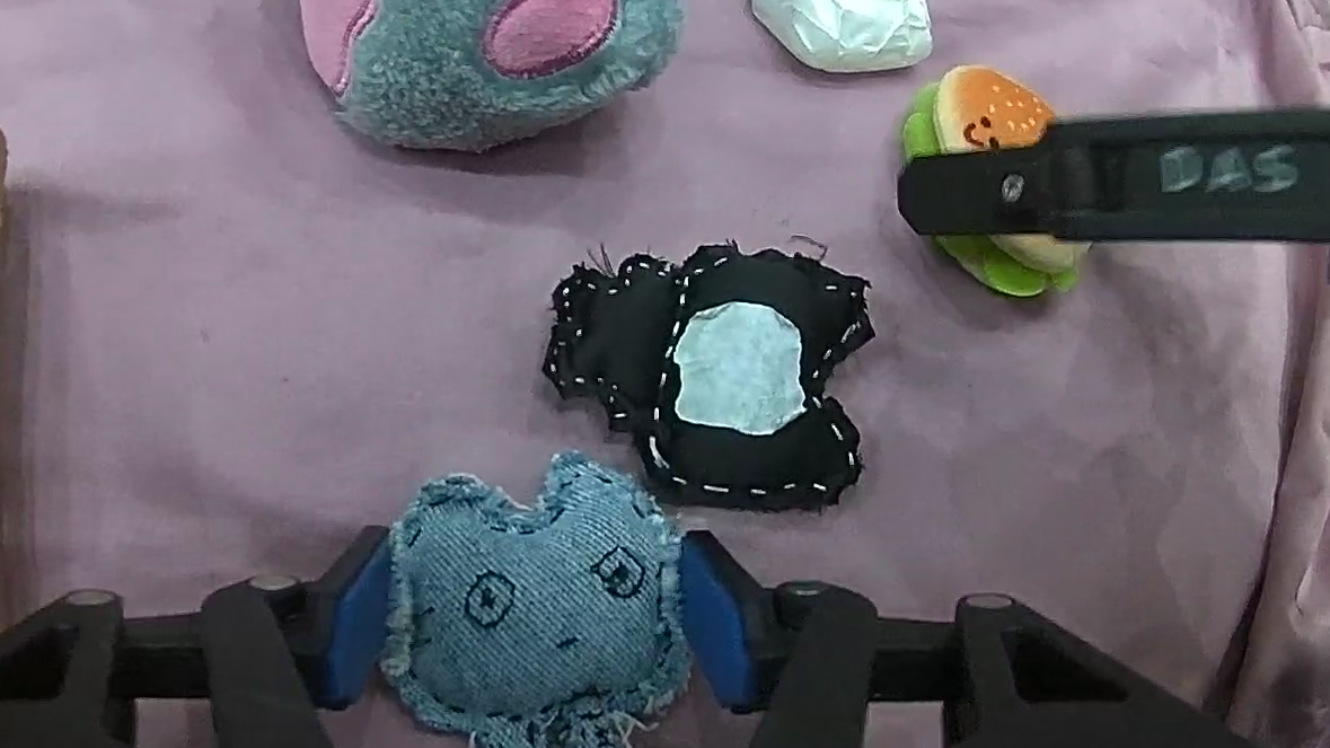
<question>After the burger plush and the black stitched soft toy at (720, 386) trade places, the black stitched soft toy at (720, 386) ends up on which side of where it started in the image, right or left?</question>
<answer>Right</answer>
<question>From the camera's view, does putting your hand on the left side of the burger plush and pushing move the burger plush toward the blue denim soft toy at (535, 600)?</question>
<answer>No</answer>
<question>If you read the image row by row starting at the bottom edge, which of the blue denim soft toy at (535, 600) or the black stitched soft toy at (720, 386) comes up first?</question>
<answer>The blue denim soft toy</answer>
